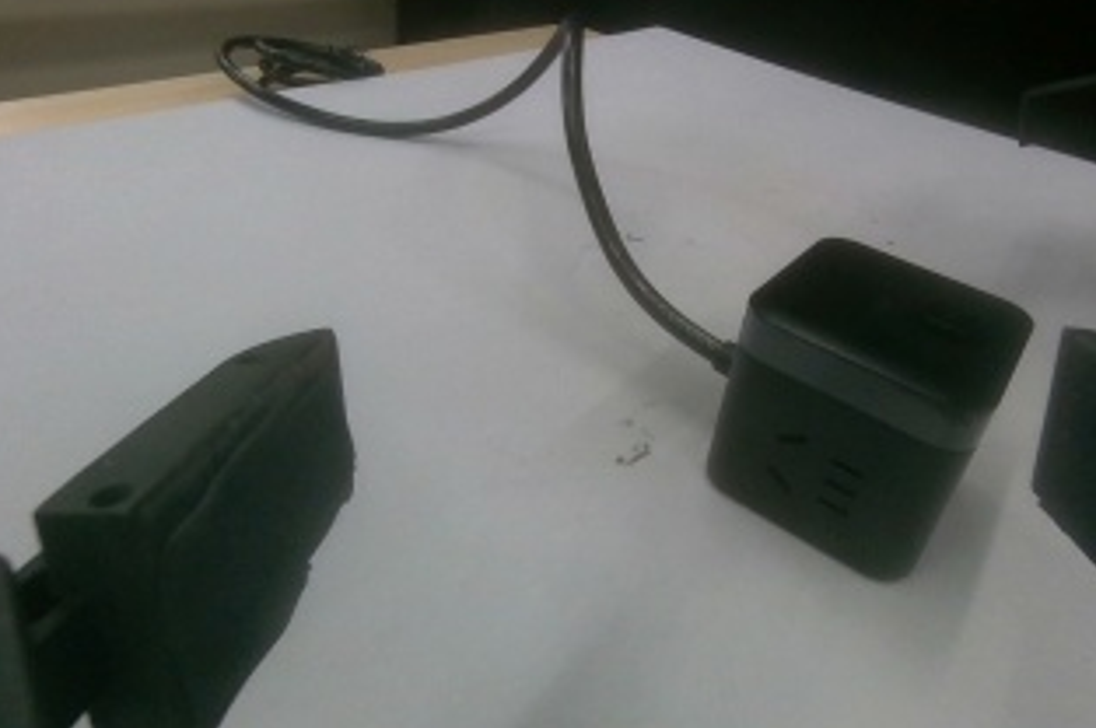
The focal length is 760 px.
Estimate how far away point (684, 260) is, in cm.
31.4
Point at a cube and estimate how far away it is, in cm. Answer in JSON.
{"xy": [866, 400], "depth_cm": 16.8}
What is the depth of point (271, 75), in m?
0.431
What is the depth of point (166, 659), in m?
0.054
